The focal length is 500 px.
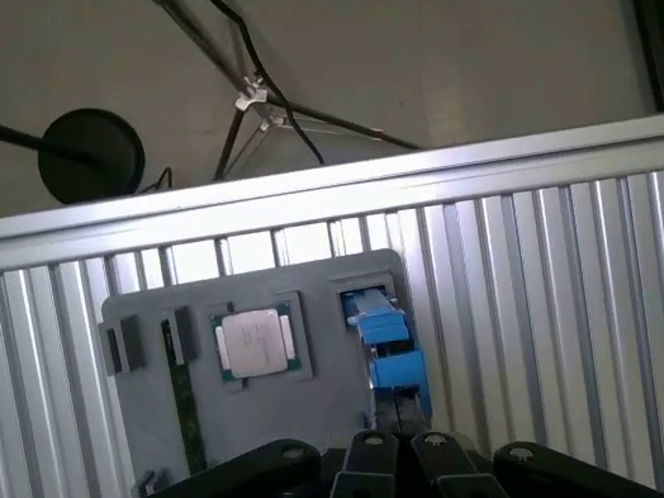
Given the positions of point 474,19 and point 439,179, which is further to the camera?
point 474,19

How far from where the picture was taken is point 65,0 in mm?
1202

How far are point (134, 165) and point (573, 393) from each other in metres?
1.07

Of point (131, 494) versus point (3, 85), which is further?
point (3, 85)

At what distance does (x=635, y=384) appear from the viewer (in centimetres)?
33.4

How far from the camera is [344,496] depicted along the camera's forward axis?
0.299 ft

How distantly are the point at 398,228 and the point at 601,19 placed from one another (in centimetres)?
110.3

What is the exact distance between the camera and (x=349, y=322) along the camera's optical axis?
33.3 centimetres

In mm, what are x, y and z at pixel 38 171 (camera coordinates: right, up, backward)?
(-697, 184, -1215)

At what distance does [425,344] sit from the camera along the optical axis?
0.34 m

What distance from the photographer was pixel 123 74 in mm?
1194

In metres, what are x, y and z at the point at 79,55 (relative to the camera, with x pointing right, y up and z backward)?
(-0.594, 0.456, -1.201)

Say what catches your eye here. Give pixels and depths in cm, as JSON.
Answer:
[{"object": "green memory stick", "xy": [181, 401], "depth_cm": 32.7}]

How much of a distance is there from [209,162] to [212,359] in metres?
0.90

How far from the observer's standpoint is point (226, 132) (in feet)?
3.86

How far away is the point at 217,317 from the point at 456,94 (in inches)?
38.40

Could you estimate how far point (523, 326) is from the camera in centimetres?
34.1

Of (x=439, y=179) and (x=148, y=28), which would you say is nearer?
(x=439, y=179)
